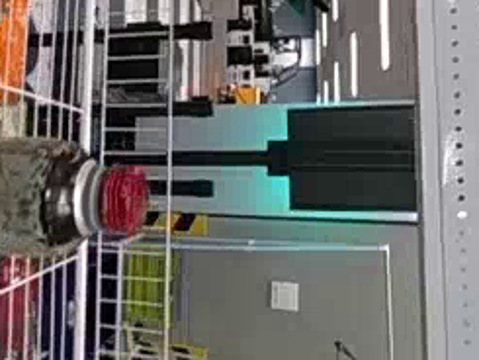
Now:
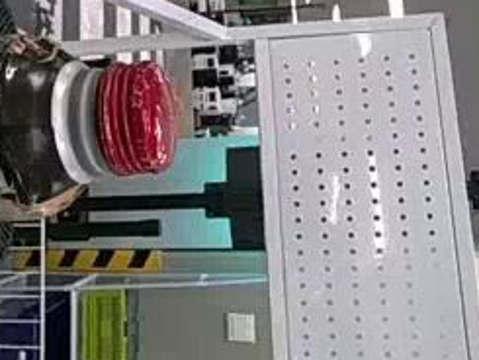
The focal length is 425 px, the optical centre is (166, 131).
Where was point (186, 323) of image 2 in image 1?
[229, 289]
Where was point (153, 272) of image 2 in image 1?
[198, 236]
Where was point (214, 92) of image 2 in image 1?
[248, 71]
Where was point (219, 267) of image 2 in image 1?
[268, 234]
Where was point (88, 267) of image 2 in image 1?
[133, 228]
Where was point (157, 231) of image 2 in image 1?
[210, 192]
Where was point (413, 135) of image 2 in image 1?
out of view
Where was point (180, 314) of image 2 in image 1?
[224, 279]
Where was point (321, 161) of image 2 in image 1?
out of view
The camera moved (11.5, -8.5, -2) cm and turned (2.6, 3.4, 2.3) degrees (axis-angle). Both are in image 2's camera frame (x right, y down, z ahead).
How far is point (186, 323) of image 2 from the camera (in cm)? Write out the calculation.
In image 1: (229, 289)
Lens distortion: small
With the camera's turn undone = (229, 289) rotated by (-2.6, -3.4, -2.3) degrees = (211, 308)
Parallax in x = 211 − 186 = 25 px
Pixels from centre = 211 − 166 = 45 px
Depth = (focal length × move right − pixels from centre × move ahead) ÷ parallax = (425 × 11.5 − 45 × (-2)) ÷ 25 = (4887.5 − (-90)) ÷ 25 = 4977.5 ÷ 25 = 199.1 cm
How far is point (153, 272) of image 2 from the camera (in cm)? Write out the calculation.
In image 1: (198, 236)
Lens distortion: small
With the camera's turn undone = (198, 236) rotated by (-2.6, -3.4, -2.3) degrees = (178, 255)
Parallax in x = 178 − 153 = 25 px
Pixels from centre = 178 − 166 = 12 px
Depth = (focal length × move right − pixels from centre × move ahead) ÷ parallax = (425 × 11.5 − 12 × (-2)) ÷ 25 = (4887.5 − (-24)) ÷ 25 = 4911.5 ÷ 25 = 196.5 cm
